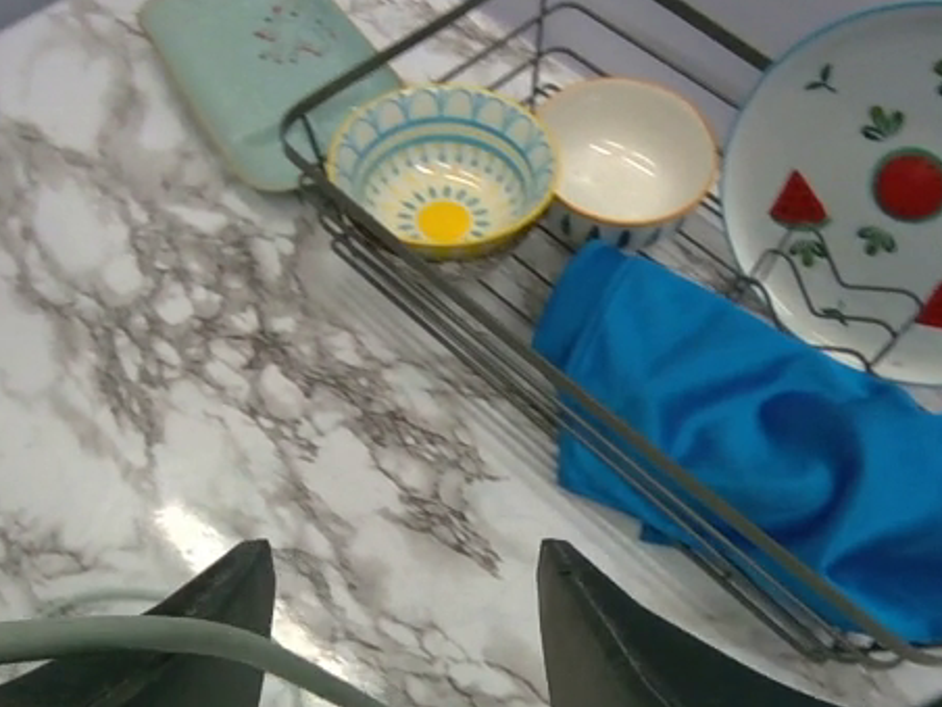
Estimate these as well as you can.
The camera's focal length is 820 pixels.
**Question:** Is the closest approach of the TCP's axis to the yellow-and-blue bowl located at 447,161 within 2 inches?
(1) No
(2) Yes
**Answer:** 1

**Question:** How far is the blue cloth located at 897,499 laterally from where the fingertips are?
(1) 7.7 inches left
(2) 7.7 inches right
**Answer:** 2

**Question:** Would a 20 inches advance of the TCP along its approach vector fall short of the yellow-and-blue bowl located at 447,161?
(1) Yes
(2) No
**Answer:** 2

